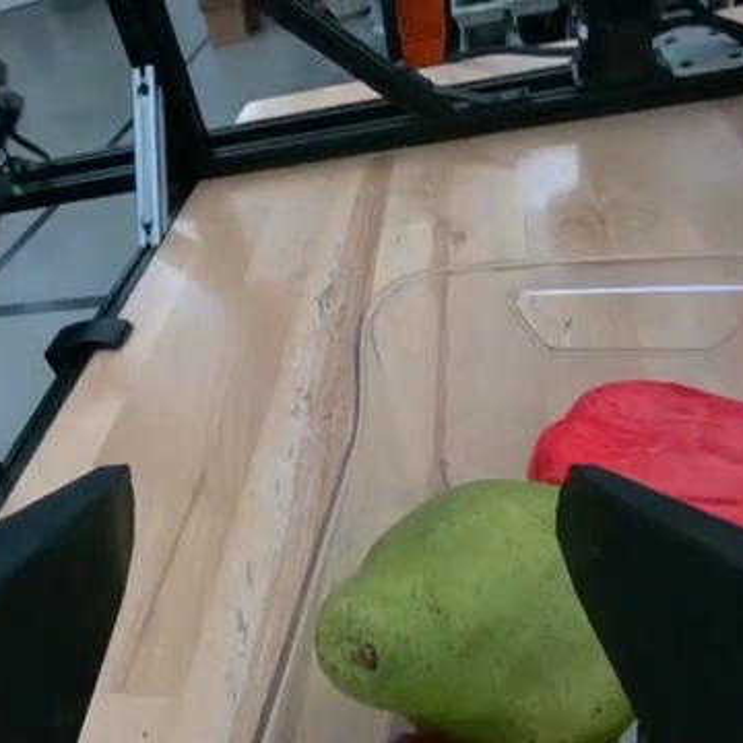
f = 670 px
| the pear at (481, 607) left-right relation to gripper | Right. |
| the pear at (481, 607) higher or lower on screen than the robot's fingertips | Lower. |
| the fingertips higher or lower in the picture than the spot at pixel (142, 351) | Lower. |
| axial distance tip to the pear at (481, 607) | 30 millimetres. |
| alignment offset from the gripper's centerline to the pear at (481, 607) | Right 36 millimetres and down 49 millimetres. |
